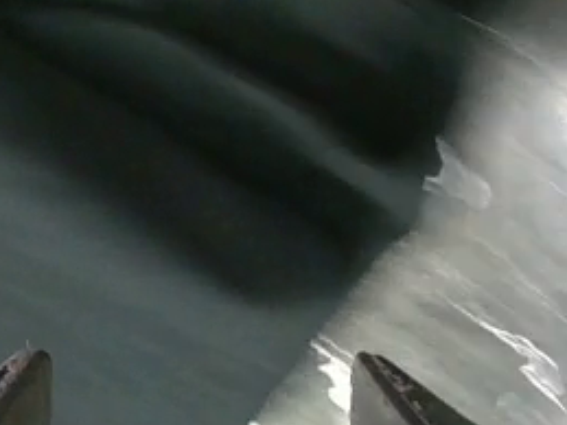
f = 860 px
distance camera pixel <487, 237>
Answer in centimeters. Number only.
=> 21.6
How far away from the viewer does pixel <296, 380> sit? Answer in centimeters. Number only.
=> 26.3
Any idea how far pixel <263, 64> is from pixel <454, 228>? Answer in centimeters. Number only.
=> 6.2
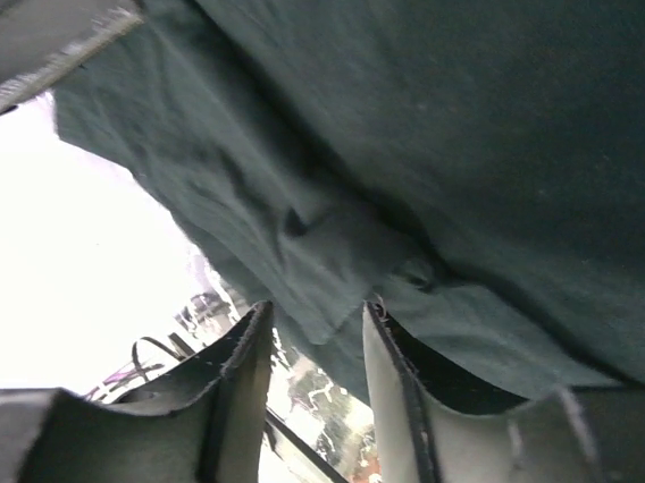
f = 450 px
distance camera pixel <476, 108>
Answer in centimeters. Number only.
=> 10.5
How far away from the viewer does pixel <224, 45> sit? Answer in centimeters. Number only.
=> 15.7
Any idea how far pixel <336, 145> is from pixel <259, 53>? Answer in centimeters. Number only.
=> 3.9
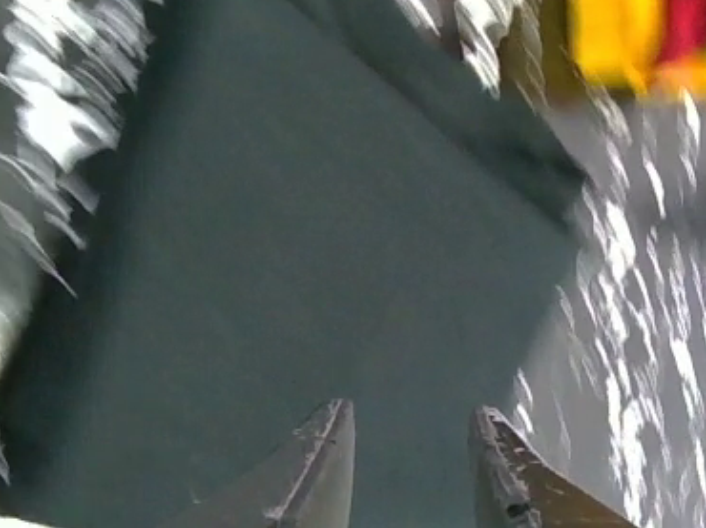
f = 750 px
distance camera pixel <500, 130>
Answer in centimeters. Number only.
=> 43.0
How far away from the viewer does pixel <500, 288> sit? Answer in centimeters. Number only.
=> 43.6
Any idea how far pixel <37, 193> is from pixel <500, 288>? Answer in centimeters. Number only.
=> 25.7
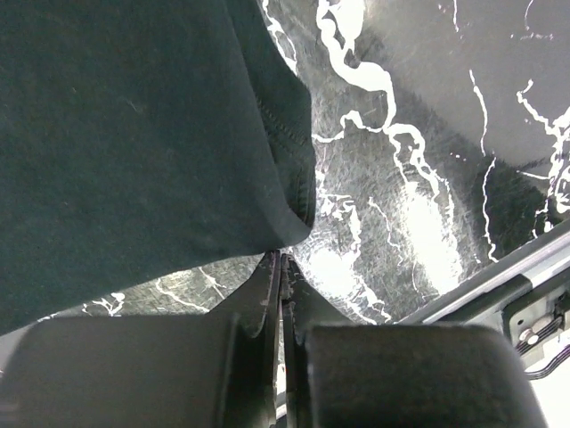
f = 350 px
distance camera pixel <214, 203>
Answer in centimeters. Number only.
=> 16.2
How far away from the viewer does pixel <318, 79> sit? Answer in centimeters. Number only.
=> 16.2
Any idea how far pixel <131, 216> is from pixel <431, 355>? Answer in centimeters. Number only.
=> 15.3
